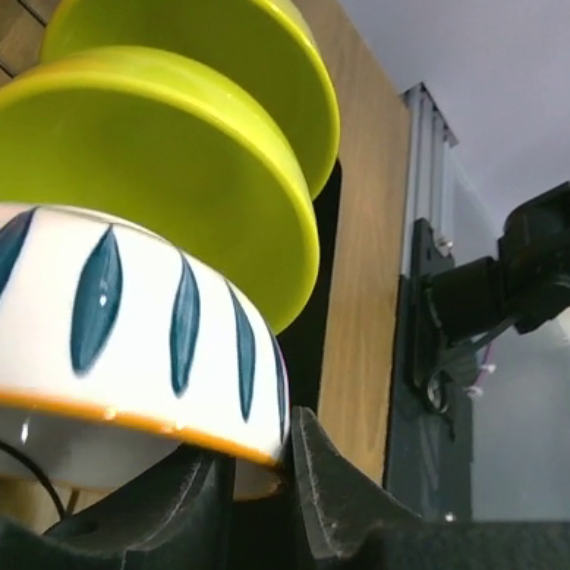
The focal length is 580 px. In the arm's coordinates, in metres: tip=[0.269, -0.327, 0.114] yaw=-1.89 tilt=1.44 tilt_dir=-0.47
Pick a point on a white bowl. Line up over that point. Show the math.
White bowl: at (56, 331)
Where the gripper would land: (113, 468)
Error right in the picture ≈ -0.066 m
Error up in the picture ≈ -0.010 m, after correcting for the viewing angle (in raw pixels, the point is above the landing spot)
Picture right, in the arm's axes = (cos(yaw), sin(yaw)) = (cos(-1.89), sin(-1.89)) = (-0.314, -0.949)
Picture up, in the arm's axes = (-sin(yaw), cos(yaw)) = (0.949, -0.314)
Move = error right * picture right + error up * picture up = -0.066 * (-0.314, -0.949) + (-0.010) * (0.949, -0.314) = (0.011, 0.066) m
Goal = tip + move = (0.269, -0.327) + (0.011, 0.066) = (0.280, -0.261) m
Distance to move = sqrt(0.011^2 + 0.066^2) = 0.067 m
Lined up to begin with (within 0.02 m)? 0.067 >= 0.02, so no
